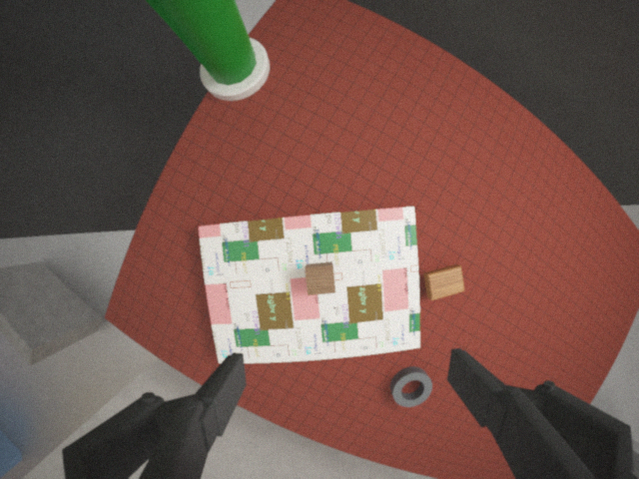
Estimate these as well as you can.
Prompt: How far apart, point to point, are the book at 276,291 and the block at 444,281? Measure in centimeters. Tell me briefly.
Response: 20.1 cm

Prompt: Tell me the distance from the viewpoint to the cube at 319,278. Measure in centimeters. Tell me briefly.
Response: Depth: 31.1 cm.

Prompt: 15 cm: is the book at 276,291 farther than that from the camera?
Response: Yes

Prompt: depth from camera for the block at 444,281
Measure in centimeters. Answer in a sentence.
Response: I'd say 35.0 cm.

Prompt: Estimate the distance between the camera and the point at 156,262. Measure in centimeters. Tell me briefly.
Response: Close to 36.7 cm.

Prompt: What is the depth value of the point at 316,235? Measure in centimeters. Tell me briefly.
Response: 33.8 cm from the camera.

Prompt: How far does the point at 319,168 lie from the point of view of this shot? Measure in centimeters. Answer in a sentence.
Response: It's about 36.0 cm away.

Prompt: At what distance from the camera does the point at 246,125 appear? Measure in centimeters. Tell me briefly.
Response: Roughly 35.7 cm from the viewpoint.

